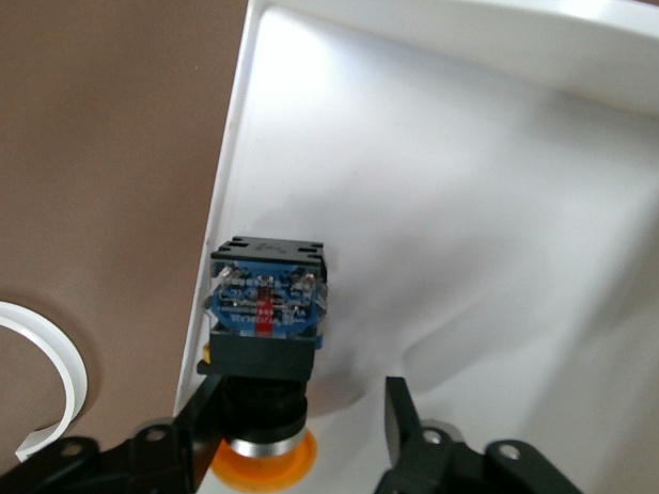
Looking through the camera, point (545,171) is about 160 millimeters away.
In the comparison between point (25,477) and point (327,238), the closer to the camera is point (25,477).
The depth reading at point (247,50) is 147 millimeters.
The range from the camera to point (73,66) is 330 millimeters.
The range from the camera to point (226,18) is 319 millimeters.
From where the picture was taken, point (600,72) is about 118 millimeters away.
